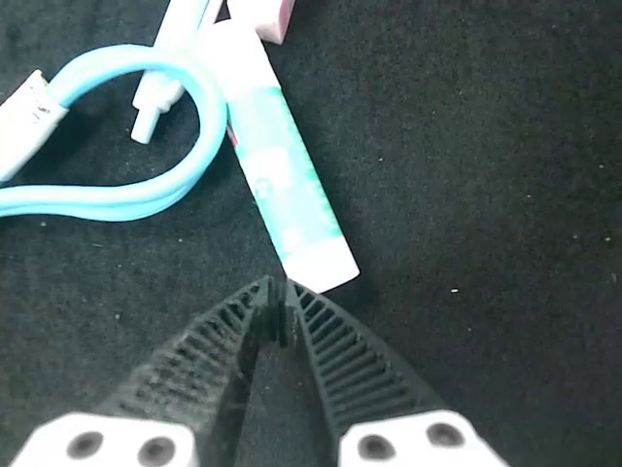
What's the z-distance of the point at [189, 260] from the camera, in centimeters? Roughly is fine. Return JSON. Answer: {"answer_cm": 15}
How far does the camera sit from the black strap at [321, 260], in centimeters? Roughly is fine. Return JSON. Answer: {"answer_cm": null}
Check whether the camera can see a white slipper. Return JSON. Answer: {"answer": false}
